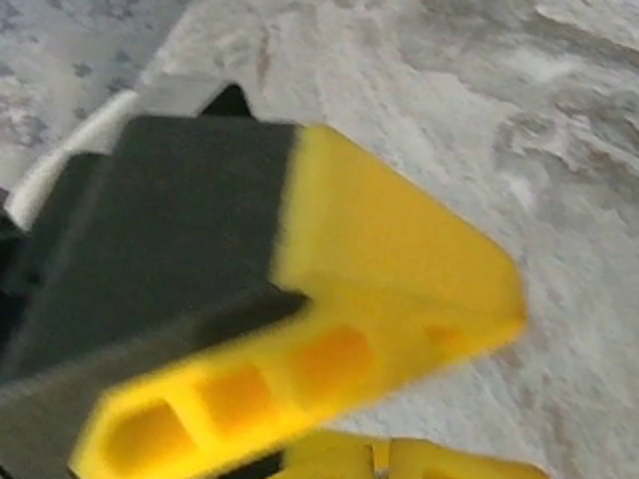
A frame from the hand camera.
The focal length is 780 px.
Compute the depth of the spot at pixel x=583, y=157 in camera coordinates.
About 31.7 centimetres.
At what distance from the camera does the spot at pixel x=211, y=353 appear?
About 9.7 centimetres.
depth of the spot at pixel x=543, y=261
About 31.0 centimetres.
